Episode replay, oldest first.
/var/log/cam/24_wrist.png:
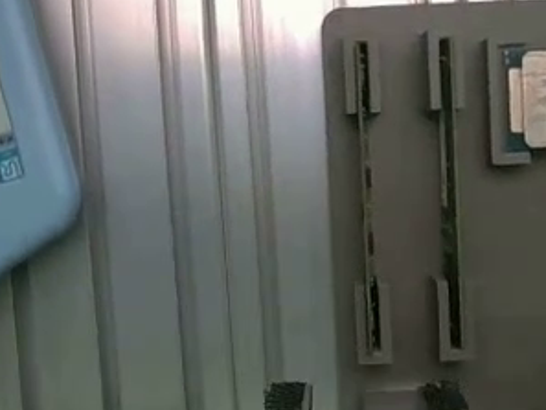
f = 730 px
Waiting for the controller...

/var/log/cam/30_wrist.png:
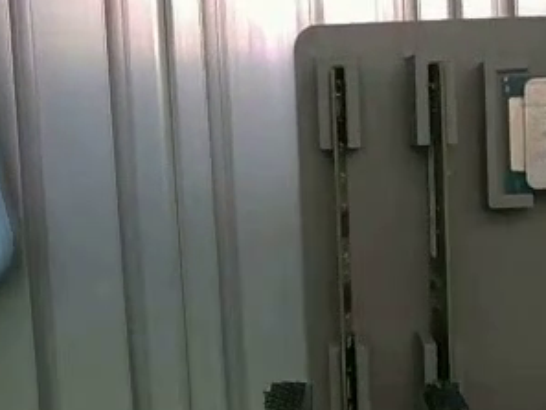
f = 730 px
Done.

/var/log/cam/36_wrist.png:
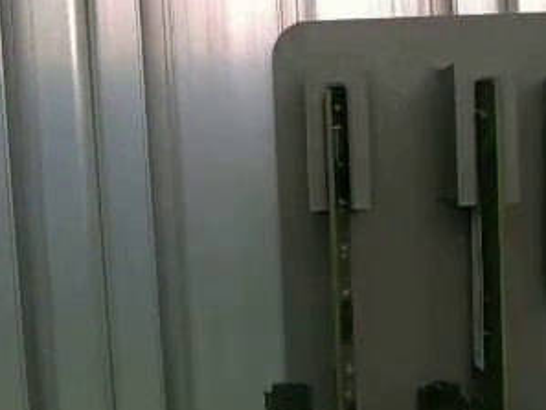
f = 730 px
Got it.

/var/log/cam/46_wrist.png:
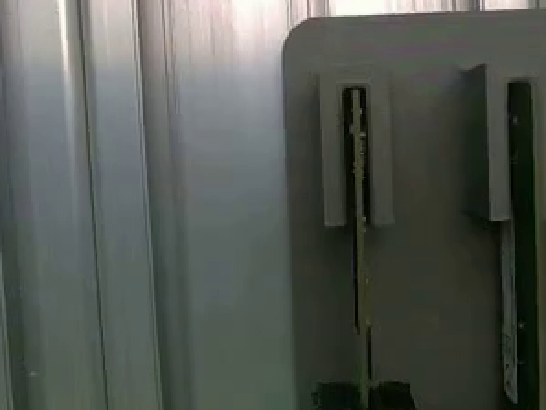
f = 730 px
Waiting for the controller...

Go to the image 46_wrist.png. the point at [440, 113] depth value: 0.176 m
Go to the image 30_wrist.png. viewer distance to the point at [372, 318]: 0.293 m
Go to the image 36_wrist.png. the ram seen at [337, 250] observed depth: 0.181 m
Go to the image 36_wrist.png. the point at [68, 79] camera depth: 0.207 m
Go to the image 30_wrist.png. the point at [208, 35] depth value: 0.298 m
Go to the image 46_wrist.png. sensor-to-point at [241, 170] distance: 0.187 m
